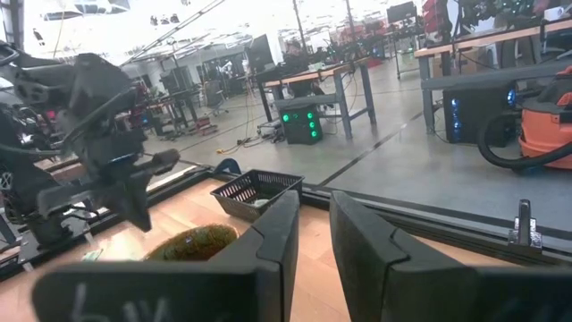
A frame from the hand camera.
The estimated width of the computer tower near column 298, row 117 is 51 cm.
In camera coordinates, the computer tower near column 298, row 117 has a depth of 384 cm.
